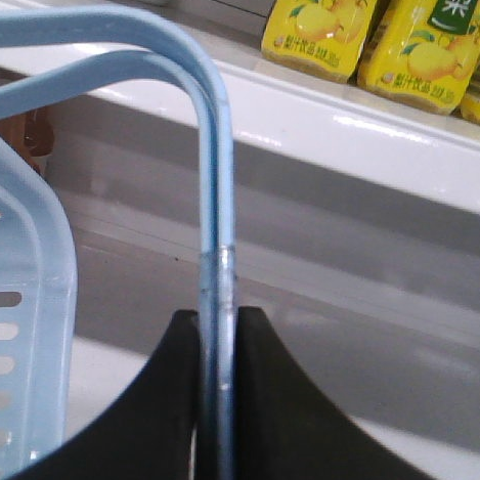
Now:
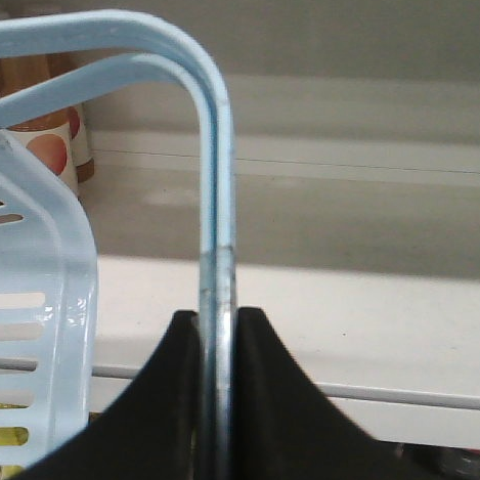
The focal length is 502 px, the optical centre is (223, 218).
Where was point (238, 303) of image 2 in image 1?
hidden
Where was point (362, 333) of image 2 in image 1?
hidden
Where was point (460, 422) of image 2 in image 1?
out of view
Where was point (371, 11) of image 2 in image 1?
hidden
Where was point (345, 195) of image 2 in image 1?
[272, 301]
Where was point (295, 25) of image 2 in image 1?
hidden
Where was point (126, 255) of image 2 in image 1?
hidden
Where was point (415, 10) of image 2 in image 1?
hidden
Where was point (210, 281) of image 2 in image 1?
moved
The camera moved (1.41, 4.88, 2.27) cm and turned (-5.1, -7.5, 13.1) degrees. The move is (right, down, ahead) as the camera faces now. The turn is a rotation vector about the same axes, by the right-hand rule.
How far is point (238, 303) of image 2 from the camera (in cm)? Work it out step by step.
Same point in image 1: hidden, so can't triangulate
Estimated depth ≈ 39.9 cm
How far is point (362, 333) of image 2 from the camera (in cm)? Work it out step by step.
Same point in image 1: hidden, so can't triangulate
Estimated depth ≈ 37.6 cm
